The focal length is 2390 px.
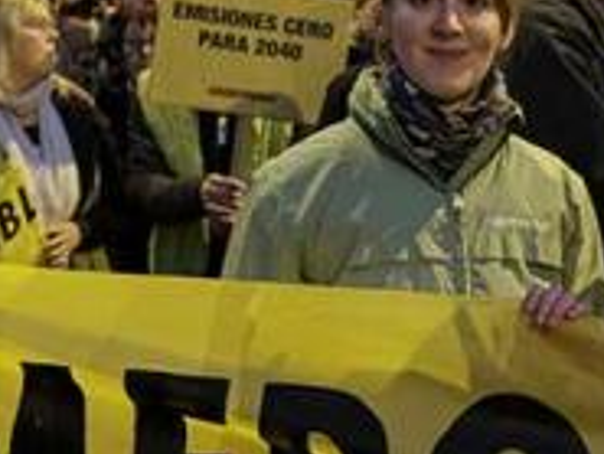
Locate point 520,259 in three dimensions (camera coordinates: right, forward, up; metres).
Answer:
(0.36, 3.94, -0.05)

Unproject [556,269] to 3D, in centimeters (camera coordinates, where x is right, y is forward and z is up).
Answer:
(43, 400, -7)

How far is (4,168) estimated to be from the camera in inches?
261

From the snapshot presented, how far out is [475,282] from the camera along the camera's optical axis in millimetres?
3934

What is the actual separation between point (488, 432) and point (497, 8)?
71cm

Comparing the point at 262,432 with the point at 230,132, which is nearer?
the point at 262,432

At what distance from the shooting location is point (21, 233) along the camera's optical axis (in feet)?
21.5

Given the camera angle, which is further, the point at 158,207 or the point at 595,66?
the point at 158,207

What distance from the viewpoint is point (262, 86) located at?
734 cm

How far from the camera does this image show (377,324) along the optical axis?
3.93 m

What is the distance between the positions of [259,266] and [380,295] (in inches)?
8.8

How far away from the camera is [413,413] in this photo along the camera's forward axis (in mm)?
3969

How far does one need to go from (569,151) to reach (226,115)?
3.63m

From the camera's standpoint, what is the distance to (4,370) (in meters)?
3.97

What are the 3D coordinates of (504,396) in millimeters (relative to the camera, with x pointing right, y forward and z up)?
(334, 3941, -281)

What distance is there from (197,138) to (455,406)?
155 inches

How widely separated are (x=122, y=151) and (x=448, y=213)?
4.10 m

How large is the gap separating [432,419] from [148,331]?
490 millimetres

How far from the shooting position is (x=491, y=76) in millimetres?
4017

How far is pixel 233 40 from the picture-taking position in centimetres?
731
